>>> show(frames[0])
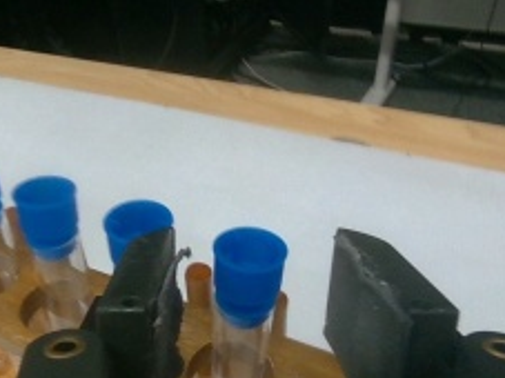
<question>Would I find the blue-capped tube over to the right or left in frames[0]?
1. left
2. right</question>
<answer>1.</answer>
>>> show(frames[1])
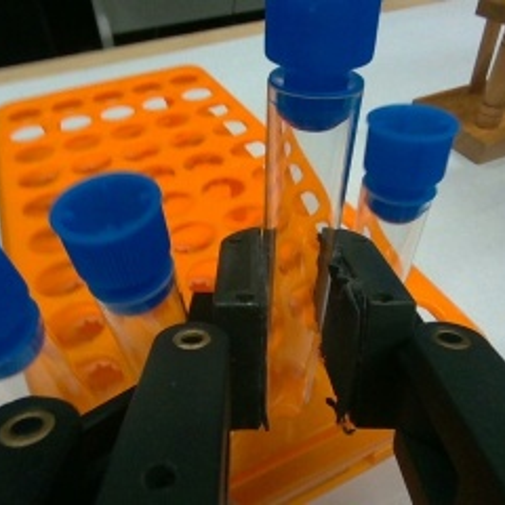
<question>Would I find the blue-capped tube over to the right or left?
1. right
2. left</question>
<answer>1.</answer>
